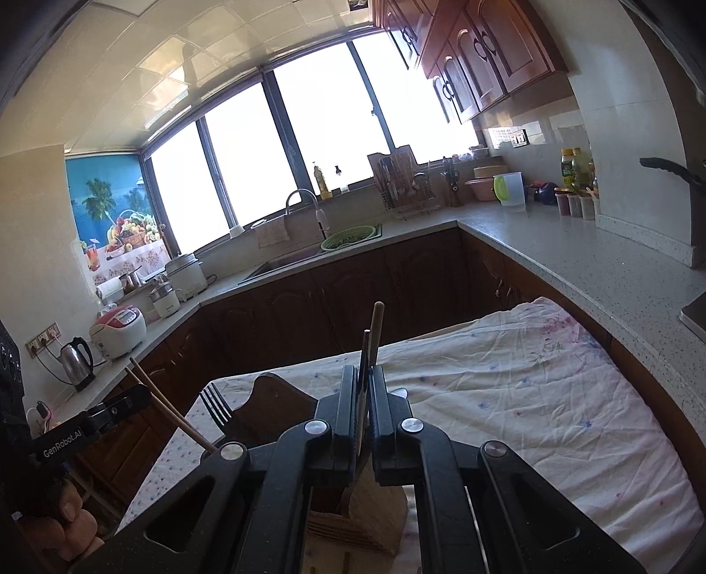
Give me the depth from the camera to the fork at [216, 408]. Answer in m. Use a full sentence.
The fork at [216, 408] has a depth from the camera of 0.207 metres.

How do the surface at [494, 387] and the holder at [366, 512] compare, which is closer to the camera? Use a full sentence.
Of the surface at [494, 387] and the holder at [366, 512], the lower depth value goes to the holder at [366, 512].

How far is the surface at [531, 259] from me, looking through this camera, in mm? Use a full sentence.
Relative to the camera, the surface at [531, 259] sits at a depth of 502 millimetres.

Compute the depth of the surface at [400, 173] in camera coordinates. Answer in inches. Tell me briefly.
The surface at [400, 173] is at a depth of 53.0 inches.

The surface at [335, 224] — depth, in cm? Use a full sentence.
Along the camera's viewing axis, the surface at [335, 224] is 164.5 centimetres out.

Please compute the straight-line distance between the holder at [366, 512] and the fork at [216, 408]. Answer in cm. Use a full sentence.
Measured point to point, the holder at [366, 512] and the fork at [216, 408] are 15.5 centimetres apart.

